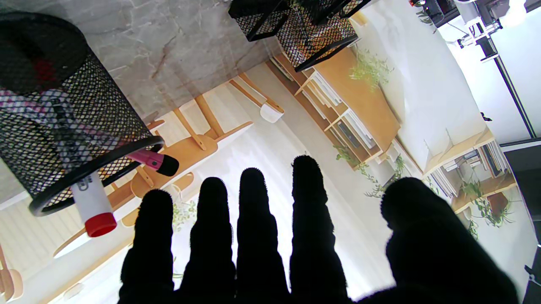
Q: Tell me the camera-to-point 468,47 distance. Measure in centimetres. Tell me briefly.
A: 189.5 cm, roughly.
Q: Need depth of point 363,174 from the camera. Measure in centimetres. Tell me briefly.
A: 53.7 cm.
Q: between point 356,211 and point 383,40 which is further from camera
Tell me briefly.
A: Point 383,40 sits farther back.
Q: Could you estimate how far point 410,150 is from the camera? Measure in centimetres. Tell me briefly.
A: 65.0 cm.
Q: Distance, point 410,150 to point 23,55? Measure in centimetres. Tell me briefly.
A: approx 75.9 cm
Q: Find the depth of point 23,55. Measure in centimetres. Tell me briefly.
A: Maybe 13.7 cm.
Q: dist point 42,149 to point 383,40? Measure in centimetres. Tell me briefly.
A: roughly 82.7 cm
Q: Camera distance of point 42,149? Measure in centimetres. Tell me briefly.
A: 13.4 cm.
